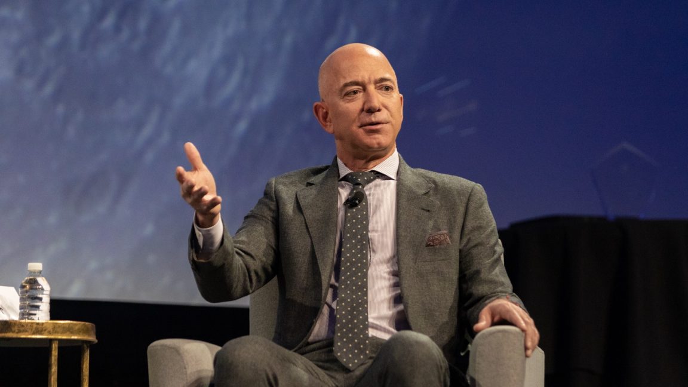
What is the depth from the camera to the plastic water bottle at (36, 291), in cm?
490.2
